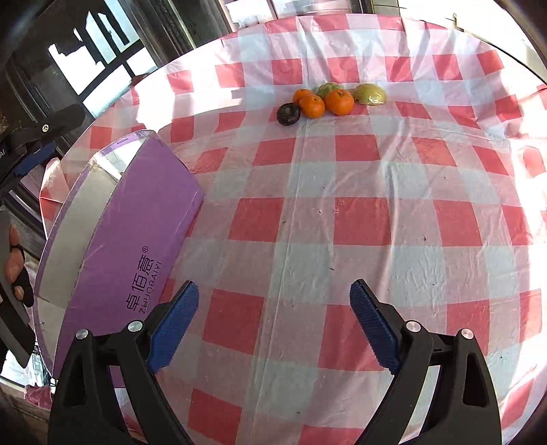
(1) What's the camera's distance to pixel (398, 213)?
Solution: 18.6 centimeters.
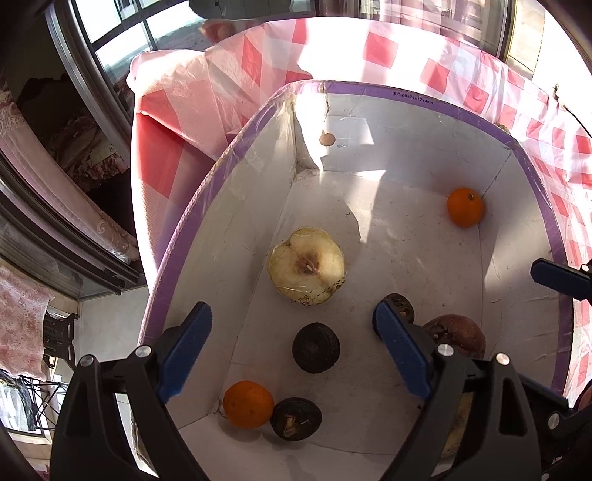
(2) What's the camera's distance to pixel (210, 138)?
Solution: 13.8 centimeters.
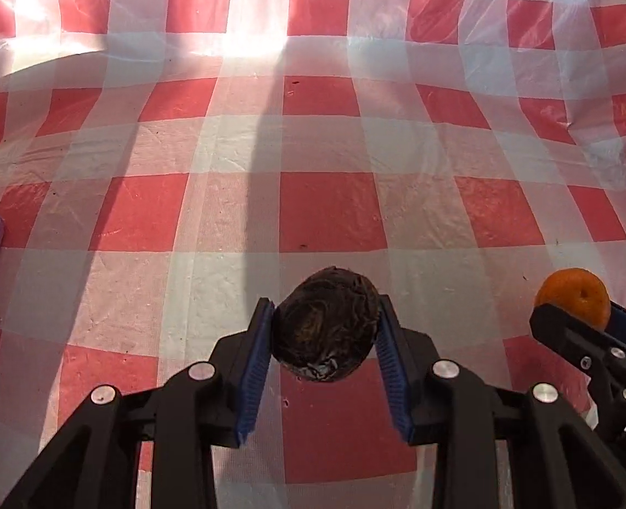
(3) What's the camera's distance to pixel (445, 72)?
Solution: 26.7 centimeters.
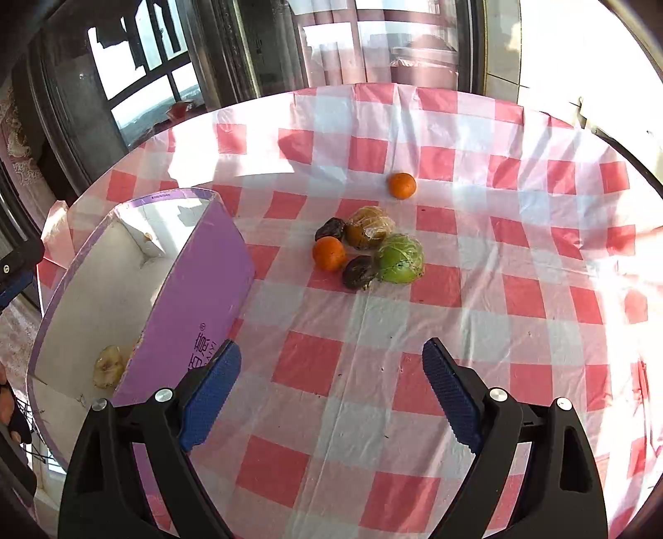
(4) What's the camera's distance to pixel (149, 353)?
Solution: 14.2 centimeters.
